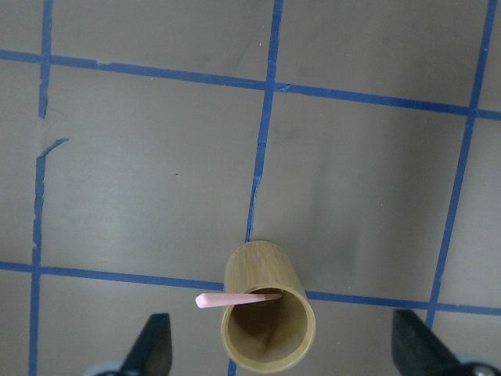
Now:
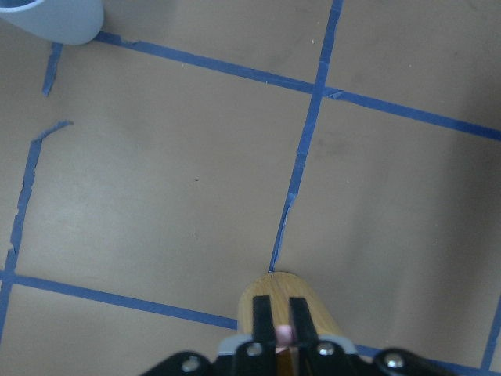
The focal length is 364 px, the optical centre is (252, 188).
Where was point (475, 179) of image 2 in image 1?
[413, 147]
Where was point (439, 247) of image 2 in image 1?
[387, 207]
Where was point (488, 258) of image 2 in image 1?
[429, 211]
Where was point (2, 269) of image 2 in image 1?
[30, 263]
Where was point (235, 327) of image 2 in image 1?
[222, 289]
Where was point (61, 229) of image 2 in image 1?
[72, 226]
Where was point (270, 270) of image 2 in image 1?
[246, 240]
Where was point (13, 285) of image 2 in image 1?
[41, 275]
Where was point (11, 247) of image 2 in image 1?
[34, 245]
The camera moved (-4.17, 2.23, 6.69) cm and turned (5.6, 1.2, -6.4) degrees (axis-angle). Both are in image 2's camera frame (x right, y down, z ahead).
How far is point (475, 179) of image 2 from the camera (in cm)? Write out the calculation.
In image 1: (413, 147)
Lens distortion: small
Corrected for the turn = (413, 147) rotated by (-5.6, -1.2, 6.4) degrees = (405, 200)
Shift in x = 405 - 475 = -70 px
Pixels from centre = 405 - 252 = 153 px
Depth = (focal length * move right - pixels from centre * move ahead) / shift = (364 * (-4.17) - 153 * 6.69) / (-70) = (-1517.88 - 1023.57) / (-70) = -2541.45 / (-70) = 36.3 cm
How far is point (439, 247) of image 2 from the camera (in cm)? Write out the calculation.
In image 1: (387, 207)
Lens distortion: small
Corrected for the turn = (387, 207) rotated by (-5.6, -1.2, 6.4) degrees = (375, 257)
Shift in x = 375 - 439 = -64 px
Pixels from centre = 375 - 252 = 123 px
Depth = (focal length * move right - pixels from centre * move ahead) / shift = (364 * (-4.17) - 123 * 6.69) / (-64) = (-1517.88 - 822.87) / (-64) = -2340.75 / (-64) = 36.6 cm
